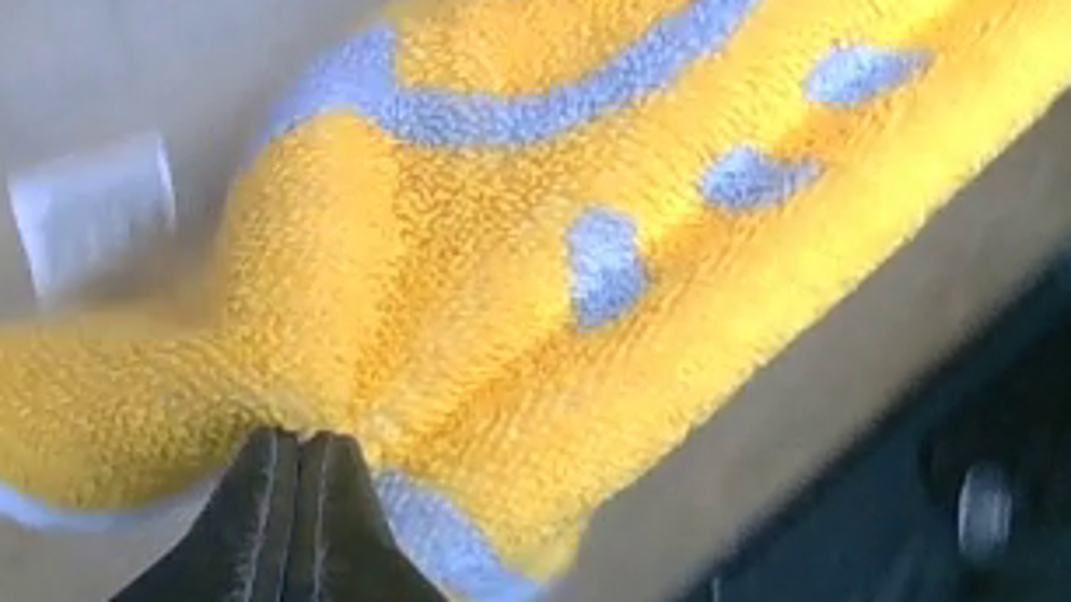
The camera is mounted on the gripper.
Is the small white tag's width under 2cm? -> no
